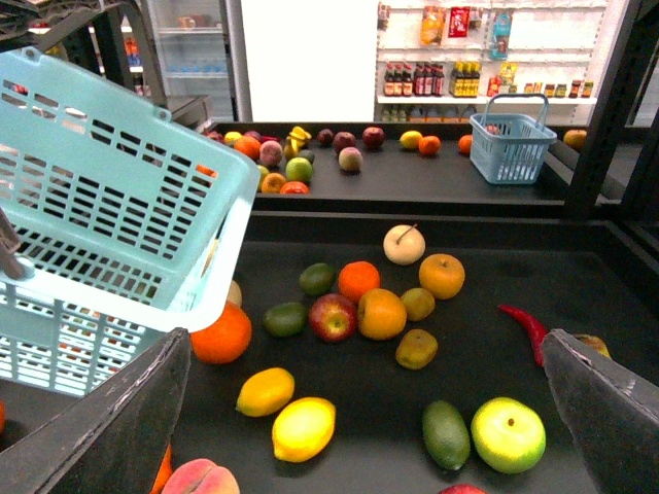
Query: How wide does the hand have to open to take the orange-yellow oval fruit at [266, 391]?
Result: 5.8 cm
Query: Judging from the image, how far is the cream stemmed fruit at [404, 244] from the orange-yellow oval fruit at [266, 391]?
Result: 45.3 cm
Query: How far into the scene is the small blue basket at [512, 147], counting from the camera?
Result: 127.2 cm
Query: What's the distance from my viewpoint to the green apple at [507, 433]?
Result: 48.4 cm
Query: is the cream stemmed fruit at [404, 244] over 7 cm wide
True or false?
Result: true
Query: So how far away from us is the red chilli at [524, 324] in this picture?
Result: 73.2 cm
